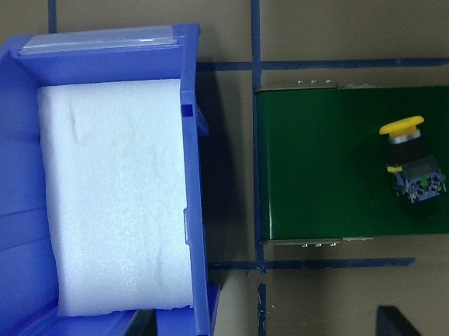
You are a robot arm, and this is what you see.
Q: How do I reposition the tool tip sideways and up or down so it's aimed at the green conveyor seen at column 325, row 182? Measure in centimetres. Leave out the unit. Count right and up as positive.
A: +7.4, +4.0
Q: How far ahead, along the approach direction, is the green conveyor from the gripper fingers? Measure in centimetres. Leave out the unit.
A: 19.9
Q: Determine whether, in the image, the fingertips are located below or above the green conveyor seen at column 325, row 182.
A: below
